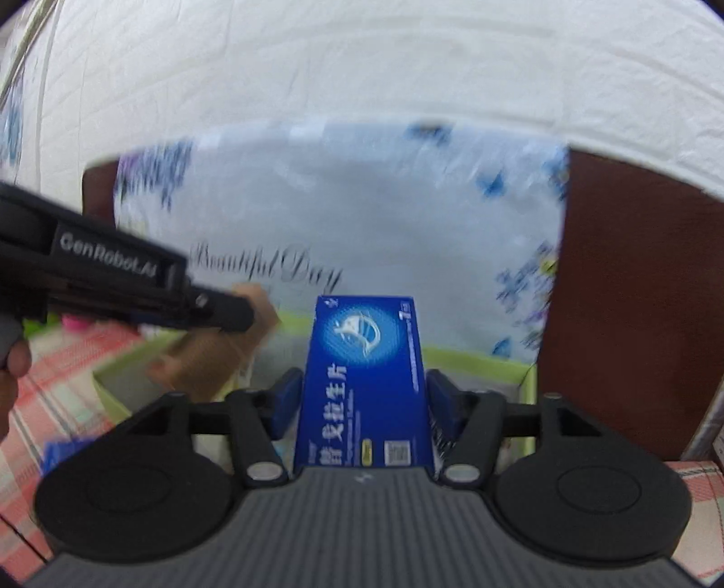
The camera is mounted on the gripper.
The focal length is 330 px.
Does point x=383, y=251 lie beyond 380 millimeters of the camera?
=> No.
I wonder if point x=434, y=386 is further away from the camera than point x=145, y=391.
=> No.
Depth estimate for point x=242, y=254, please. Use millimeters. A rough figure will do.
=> 286 millimeters.
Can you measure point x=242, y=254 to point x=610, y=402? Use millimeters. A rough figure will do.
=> 341 millimeters.
